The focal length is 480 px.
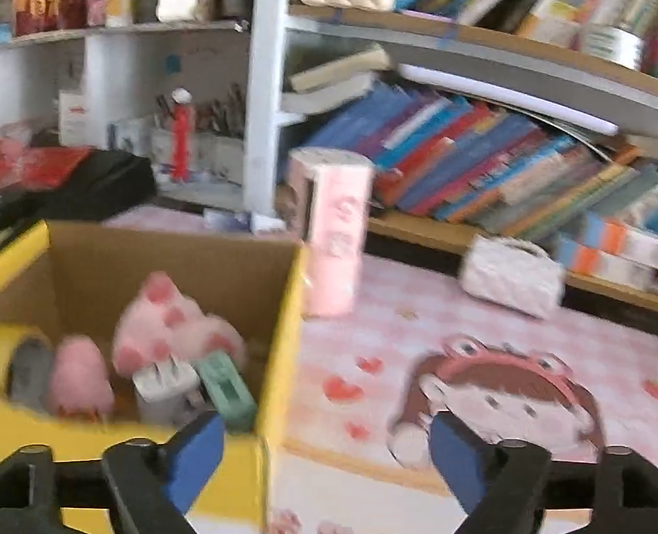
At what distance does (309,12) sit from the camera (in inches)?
23.11

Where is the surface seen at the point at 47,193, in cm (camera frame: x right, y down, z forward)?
(-43.7, -12.3, 65.2)

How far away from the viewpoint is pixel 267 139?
666 mm

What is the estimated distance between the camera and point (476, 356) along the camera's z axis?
473 mm

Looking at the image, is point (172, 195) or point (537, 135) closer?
point (537, 135)

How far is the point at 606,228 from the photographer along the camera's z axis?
576 mm

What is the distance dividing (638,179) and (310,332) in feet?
1.701

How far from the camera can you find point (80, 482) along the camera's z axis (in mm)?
76

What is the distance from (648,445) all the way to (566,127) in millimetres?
439

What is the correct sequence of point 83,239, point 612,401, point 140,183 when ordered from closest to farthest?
1. point 83,239
2. point 612,401
3. point 140,183

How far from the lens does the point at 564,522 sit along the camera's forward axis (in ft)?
0.925

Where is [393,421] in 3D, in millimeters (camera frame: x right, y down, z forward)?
(53, 126, 376)

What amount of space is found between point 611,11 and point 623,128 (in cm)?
21.0

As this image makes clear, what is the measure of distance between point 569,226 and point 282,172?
1.430 ft

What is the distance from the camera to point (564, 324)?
555mm

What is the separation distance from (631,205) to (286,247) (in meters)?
0.528

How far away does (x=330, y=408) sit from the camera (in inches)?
15.07

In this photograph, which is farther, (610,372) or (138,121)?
(138,121)

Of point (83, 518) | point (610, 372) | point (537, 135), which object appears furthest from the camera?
point (537, 135)

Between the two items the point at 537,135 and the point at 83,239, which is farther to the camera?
the point at 537,135

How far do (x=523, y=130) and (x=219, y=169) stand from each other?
1.808ft

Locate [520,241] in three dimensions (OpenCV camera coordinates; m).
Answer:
(0.273, -0.040, 0.649)

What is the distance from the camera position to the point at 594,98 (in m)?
0.645
